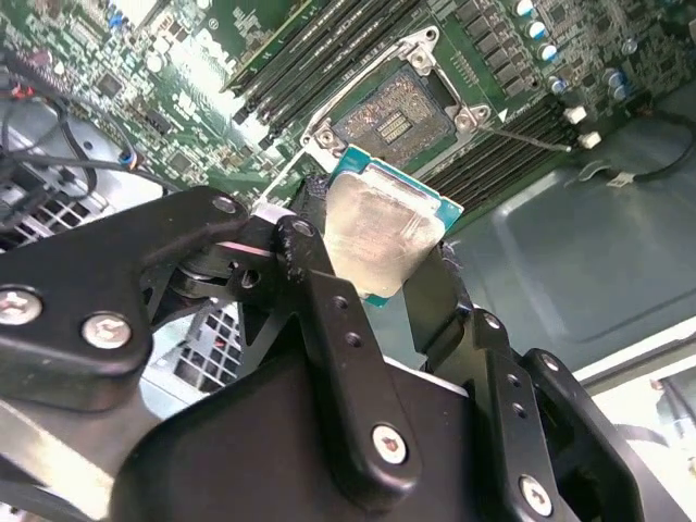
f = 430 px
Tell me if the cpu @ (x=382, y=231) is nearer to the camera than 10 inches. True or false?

true

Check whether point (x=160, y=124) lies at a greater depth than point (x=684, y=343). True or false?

true

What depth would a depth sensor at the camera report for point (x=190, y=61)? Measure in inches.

9.8 inches

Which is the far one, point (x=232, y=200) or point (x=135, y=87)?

point (x=135, y=87)

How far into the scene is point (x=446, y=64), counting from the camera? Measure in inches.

9.7 inches

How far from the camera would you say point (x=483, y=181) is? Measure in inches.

11.3 inches

